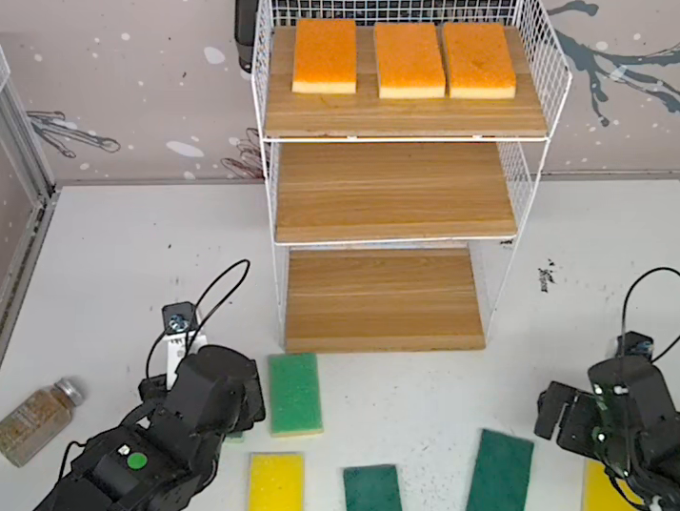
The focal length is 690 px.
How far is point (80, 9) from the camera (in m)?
1.026
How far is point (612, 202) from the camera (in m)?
1.202
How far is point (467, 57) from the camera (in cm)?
75.3
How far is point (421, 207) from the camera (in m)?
0.861
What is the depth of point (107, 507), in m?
0.523
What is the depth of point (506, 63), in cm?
74.6
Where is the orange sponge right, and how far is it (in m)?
(479, 64), 0.747 m
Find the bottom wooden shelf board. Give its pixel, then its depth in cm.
(338, 301), 106.0 cm
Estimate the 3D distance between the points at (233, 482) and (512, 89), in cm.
59.0
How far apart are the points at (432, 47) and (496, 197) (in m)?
0.210
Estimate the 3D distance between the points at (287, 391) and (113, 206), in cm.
49.7
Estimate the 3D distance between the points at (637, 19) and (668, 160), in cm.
30.9
